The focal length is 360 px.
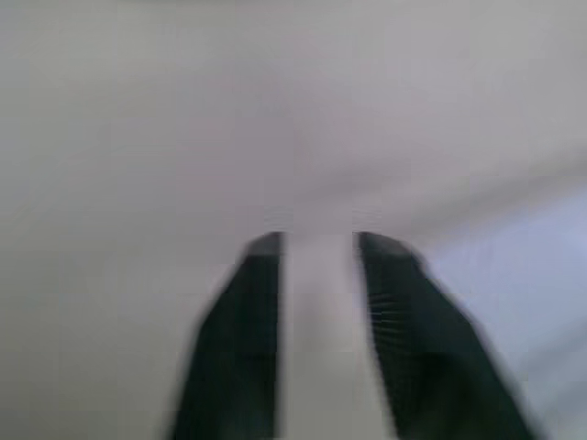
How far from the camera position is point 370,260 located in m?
0.081

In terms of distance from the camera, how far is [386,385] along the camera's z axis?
74mm

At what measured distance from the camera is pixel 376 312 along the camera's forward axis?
74 millimetres
